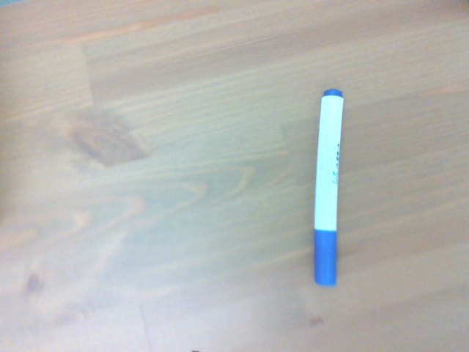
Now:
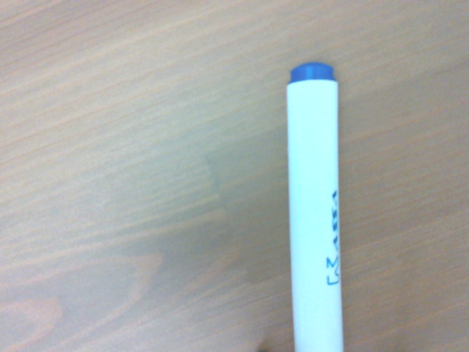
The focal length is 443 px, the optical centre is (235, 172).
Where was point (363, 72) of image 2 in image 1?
[355, 97]
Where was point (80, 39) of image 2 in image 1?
[231, 67]
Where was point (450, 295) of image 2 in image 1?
[385, 199]
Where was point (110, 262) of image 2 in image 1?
[232, 168]
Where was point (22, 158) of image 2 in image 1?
[197, 116]
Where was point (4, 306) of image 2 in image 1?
[180, 183]
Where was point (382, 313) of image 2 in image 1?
[354, 204]
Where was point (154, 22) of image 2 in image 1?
[265, 64]
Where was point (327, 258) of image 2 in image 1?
[333, 171]
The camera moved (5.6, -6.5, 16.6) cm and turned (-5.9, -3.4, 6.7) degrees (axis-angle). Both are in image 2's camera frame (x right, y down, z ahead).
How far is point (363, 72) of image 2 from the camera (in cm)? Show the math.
In image 1: (355, 97)
Lens distortion: small
With the camera's turn undone = (355, 97) rotated by (5.9, 3.4, -6.7) degrees = (374, 32)
Shift in y = 32 - 72 = -40 px
Pixels from centre = 32 - 172 = -140 px
Depth = (focal length * move down - pixels from centre * move ahead) / shift = (443 * (-6.5) - (-140) * 16.6) / (-40) = (-2879.5 - (-2324)) / (-40) = -555.5 / (-40) = 13.9 cm
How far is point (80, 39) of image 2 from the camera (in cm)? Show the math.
In image 1: (231, 67)
Lens distortion: small
With the camera's turn undone = (231, 67) rotated by (5.9, 3.4, -6.7) degrees = (242, 17)
Shift in x = 242 - 80 = 162 px
Pixels from centre = 242 - 235 = 7 px
Depth = (focal length * move right - pixels from centre * move ahead) / shift = (443 * 5.6 - 7 * 16.6) / 162 = (2480.8 - 116.2) / 162 = 2364.6 / 162 = 14.6 cm
